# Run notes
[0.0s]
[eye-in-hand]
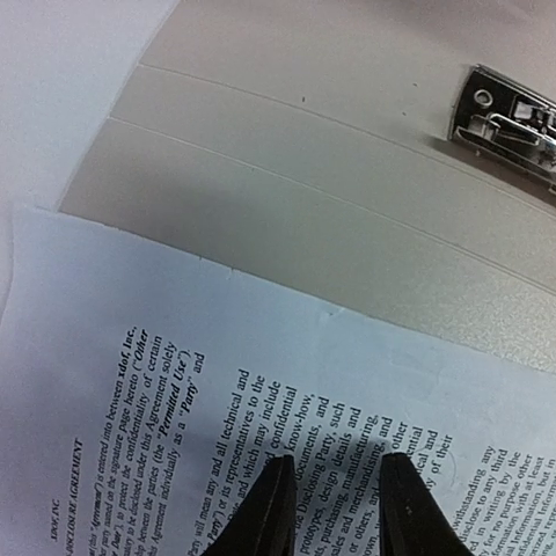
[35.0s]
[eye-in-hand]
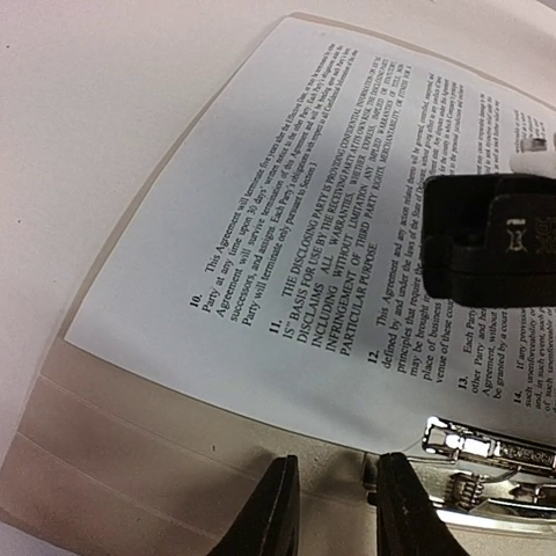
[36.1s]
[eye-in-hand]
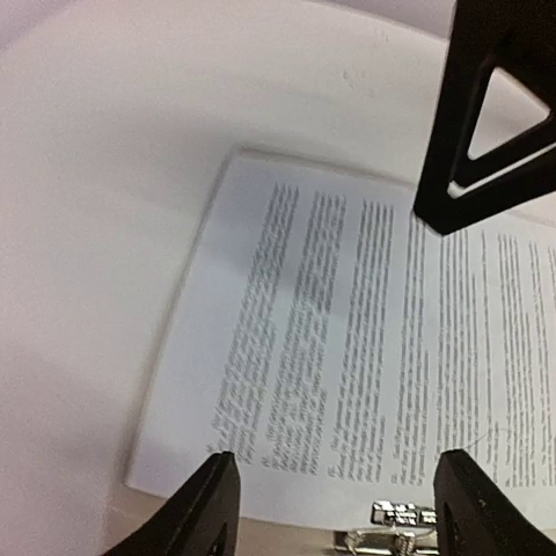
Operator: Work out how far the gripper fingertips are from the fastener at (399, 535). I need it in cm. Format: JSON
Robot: {"value_cm": 9.4}
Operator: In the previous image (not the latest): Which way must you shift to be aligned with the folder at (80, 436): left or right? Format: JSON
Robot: {"value": "left"}
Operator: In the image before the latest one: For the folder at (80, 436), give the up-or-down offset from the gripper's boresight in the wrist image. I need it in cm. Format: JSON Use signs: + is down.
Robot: {"down_cm": -0.5}
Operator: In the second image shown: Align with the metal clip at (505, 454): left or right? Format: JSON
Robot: {"value": "right"}
